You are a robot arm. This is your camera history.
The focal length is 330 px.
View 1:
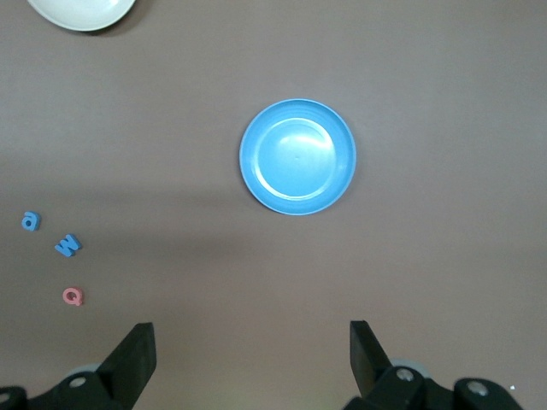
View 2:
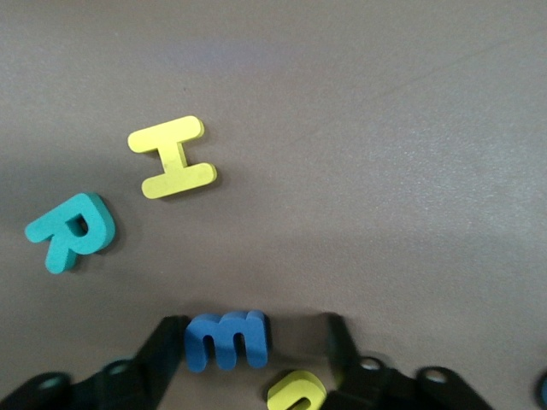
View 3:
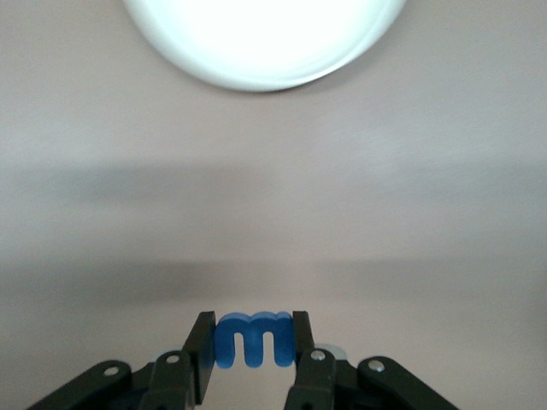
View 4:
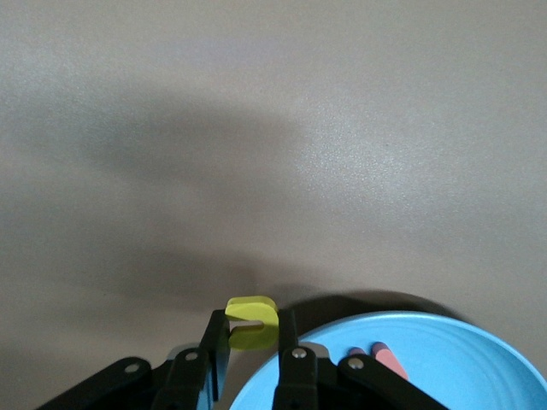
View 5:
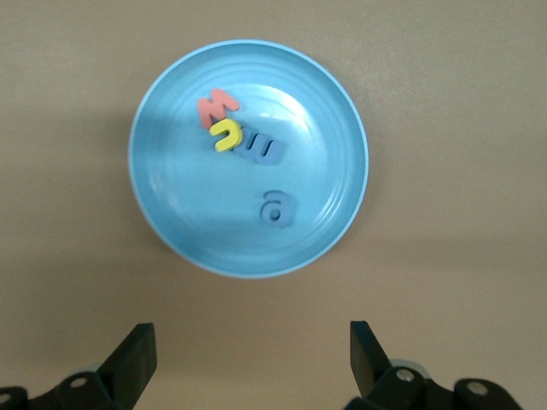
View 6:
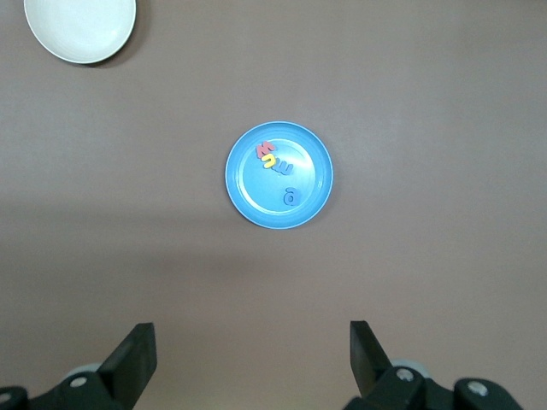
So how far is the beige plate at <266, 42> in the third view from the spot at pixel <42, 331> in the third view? They're about 29.5 centimetres apart.
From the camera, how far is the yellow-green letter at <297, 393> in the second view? I'd estimate 14.7 centimetres.
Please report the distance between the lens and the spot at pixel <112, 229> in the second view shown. 14.6 centimetres or so.
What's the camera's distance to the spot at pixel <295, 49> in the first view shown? Depth: 55.7 centimetres.
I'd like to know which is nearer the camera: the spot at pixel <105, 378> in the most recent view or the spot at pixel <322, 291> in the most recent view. The spot at pixel <105, 378> in the most recent view is nearer the lens.
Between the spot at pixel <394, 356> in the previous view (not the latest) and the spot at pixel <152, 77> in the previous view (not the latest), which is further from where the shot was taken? The spot at pixel <394, 356> in the previous view (not the latest), it's more distant.
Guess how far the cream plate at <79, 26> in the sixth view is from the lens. Around 60.1 centimetres.
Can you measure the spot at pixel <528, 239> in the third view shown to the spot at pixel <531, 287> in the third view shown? Estimated: 4.2 centimetres.
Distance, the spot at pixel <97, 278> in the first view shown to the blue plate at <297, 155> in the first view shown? approx 43.9 centimetres
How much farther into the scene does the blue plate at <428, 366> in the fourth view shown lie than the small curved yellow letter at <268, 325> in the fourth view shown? 5.2 centimetres farther.
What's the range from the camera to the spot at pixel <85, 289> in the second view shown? Depth: 15.3 centimetres.
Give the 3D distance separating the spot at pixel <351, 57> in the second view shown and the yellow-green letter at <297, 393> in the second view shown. About 15.0 centimetres, straight-line.
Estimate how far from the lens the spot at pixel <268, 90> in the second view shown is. Around 14.4 centimetres.
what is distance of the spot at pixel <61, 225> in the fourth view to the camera Roughly 18.3 centimetres.
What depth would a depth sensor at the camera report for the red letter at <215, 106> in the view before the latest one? It's about 27.8 centimetres away.
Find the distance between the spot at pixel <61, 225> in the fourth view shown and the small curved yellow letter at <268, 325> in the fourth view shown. Straight line: 13.0 centimetres.
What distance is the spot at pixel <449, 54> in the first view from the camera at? Looks like 56.1 centimetres.
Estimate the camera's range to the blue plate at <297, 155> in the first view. Its depth is about 58.3 centimetres.
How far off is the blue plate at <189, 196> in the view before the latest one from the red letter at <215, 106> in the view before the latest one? Best guess: 8.5 centimetres.
